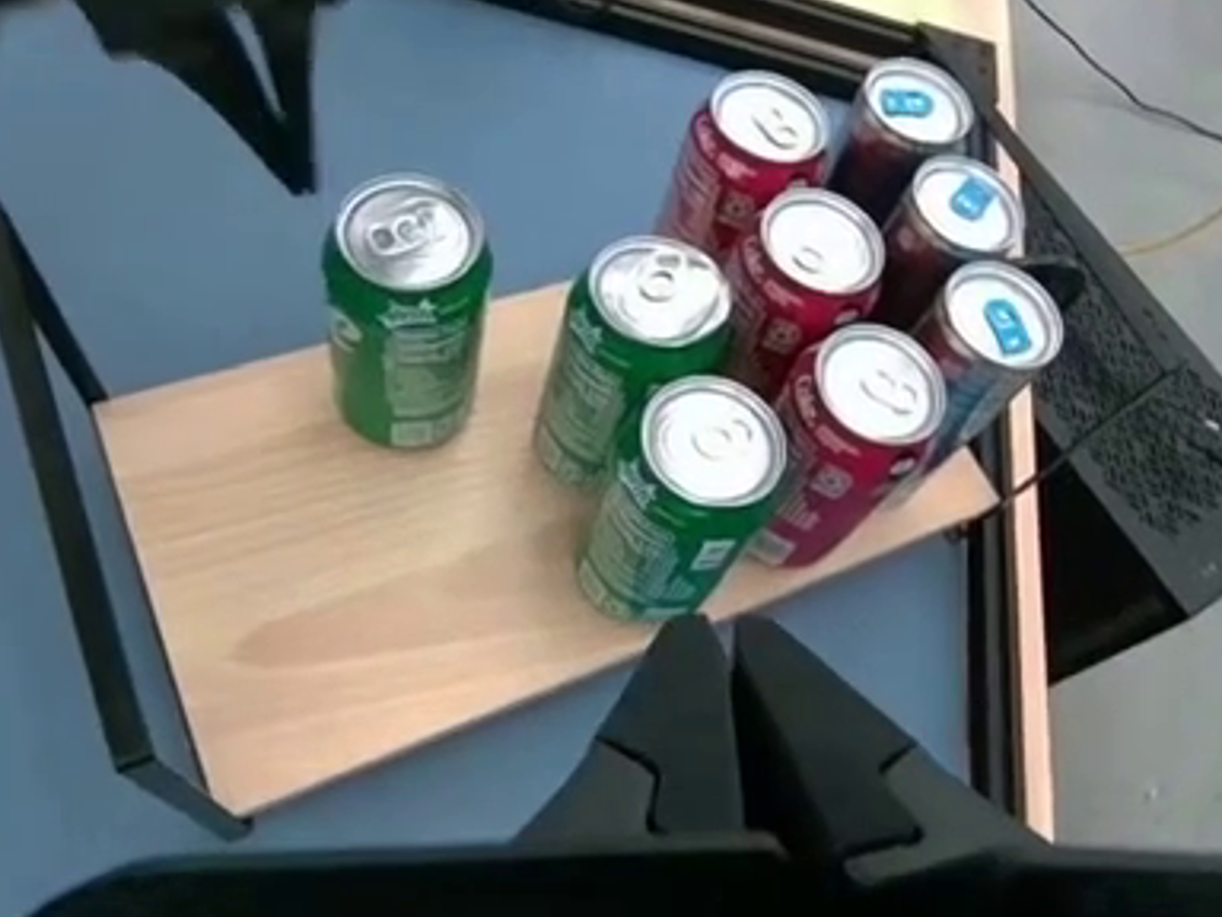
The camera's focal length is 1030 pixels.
narrower than 2.7 cm, the green can? (Y/N) N.
depth of the green can
In centimeters, please. Estimated at 38.4 cm.
